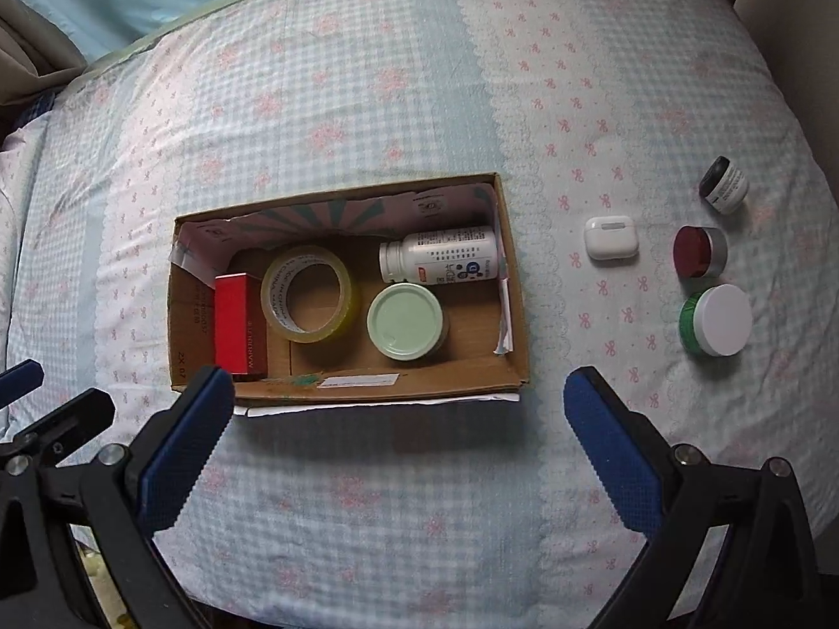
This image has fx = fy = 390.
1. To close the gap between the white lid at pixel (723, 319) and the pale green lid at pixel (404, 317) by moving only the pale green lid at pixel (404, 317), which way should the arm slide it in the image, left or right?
Right
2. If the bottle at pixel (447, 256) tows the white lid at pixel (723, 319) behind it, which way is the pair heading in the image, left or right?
Left
